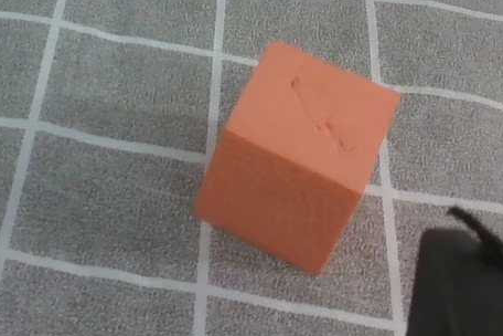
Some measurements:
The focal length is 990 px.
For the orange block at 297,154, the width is 3.4 cm.
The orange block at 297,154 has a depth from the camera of 22.3 cm.
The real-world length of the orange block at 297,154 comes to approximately 4.7 cm.
